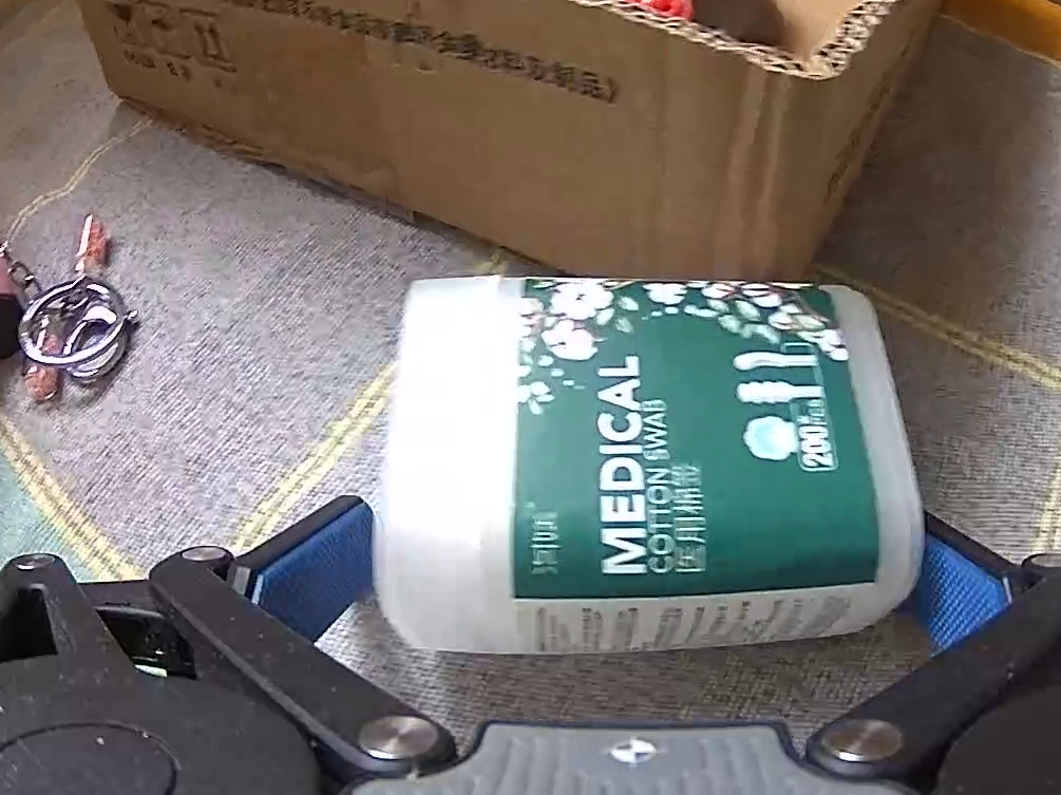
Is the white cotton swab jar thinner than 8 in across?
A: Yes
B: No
A
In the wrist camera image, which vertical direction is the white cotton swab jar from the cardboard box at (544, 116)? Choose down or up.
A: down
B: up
A
